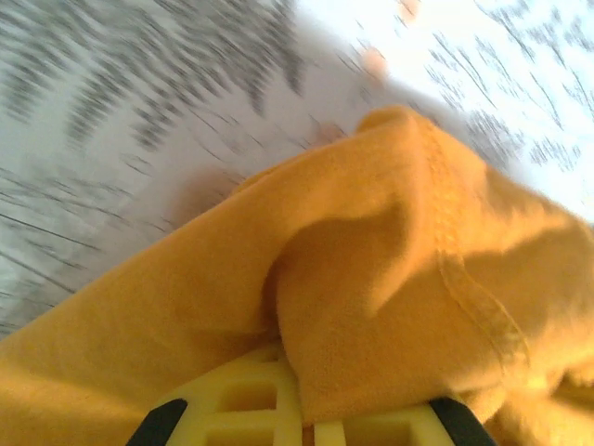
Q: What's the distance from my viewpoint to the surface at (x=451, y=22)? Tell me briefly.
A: Looks like 0.179 metres.
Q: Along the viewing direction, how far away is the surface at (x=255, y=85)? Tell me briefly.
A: The camera is 0.144 metres from the surface at (x=255, y=85).
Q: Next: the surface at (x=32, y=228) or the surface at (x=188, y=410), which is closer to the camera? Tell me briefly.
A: the surface at (x=188, y=410)
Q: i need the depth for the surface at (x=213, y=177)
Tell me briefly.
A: 0.141 metres.
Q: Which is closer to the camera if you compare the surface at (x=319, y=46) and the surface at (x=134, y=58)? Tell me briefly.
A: The surface at (x=134, y=58) is the nearer one.
